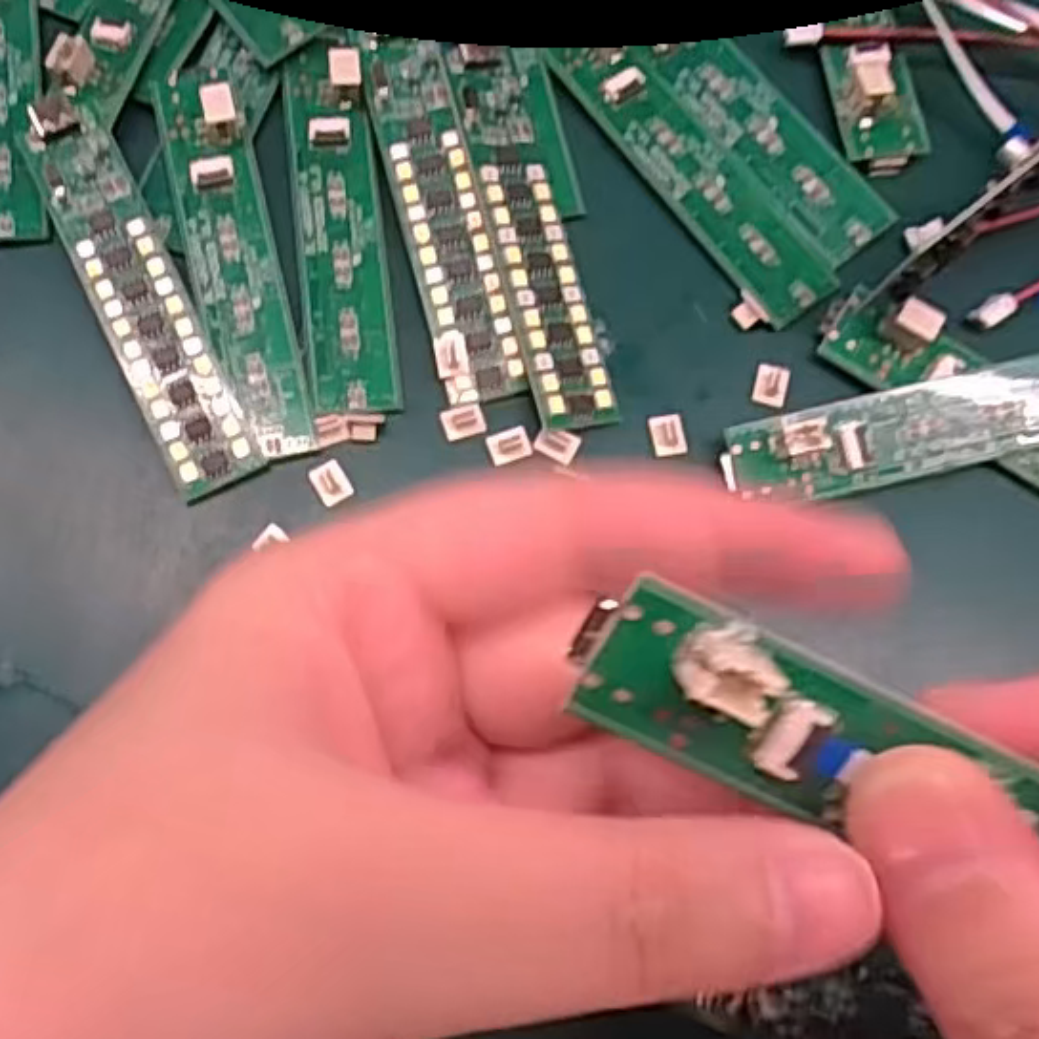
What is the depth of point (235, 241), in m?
0.204
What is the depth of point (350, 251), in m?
0.212
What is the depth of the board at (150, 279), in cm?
20.9
